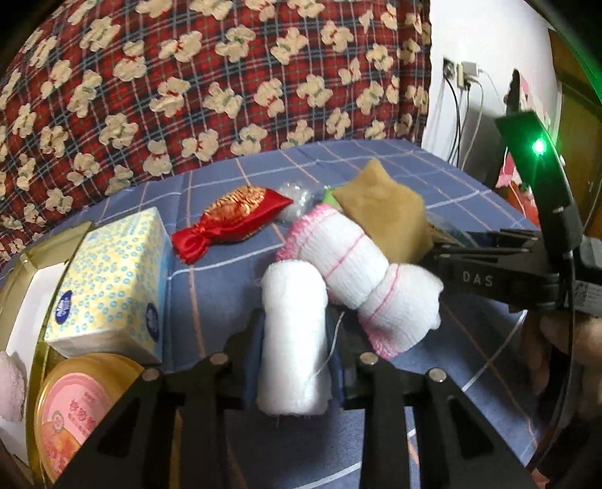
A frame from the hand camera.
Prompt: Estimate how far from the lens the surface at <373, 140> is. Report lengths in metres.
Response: 0.487 metres

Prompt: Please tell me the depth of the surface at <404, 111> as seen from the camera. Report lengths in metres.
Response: 0.459 metres

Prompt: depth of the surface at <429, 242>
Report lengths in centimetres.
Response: 14.5 centimetres

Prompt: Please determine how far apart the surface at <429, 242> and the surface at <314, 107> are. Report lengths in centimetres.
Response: 40.3 centimetres

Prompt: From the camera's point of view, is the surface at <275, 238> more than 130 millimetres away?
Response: yes

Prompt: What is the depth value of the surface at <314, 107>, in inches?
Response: 16.0 inches

